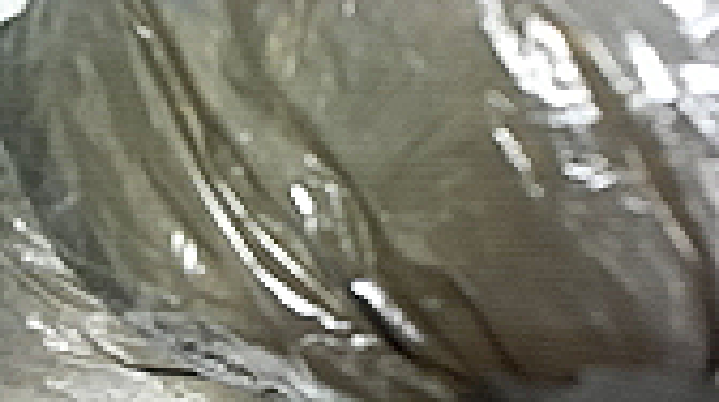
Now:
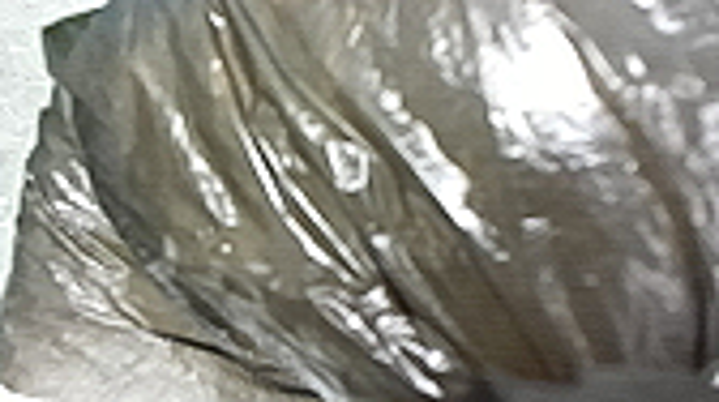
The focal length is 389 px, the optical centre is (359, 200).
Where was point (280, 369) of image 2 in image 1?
out of view
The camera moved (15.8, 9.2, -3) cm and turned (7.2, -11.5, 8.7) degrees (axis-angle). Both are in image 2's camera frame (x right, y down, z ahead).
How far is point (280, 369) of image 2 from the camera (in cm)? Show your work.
Match in image 1: out of view, so can't triangulate
Estimated depth ≈ 16.2 cm
